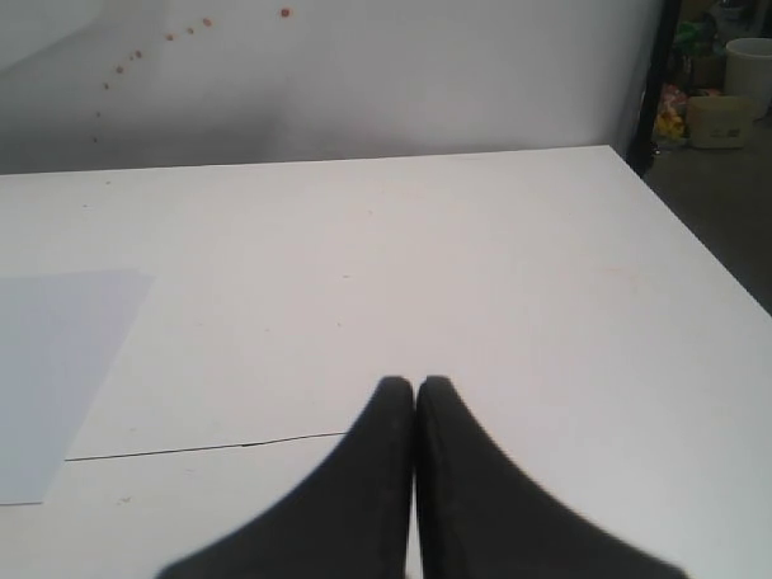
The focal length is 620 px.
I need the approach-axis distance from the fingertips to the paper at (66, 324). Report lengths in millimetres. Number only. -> 305
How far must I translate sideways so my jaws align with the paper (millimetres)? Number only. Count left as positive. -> 235
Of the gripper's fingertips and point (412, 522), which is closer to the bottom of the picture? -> point (412, 522)
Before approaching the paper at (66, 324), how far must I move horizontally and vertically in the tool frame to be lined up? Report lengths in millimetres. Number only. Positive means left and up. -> (235, -110)
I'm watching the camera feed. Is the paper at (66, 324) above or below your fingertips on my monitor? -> above
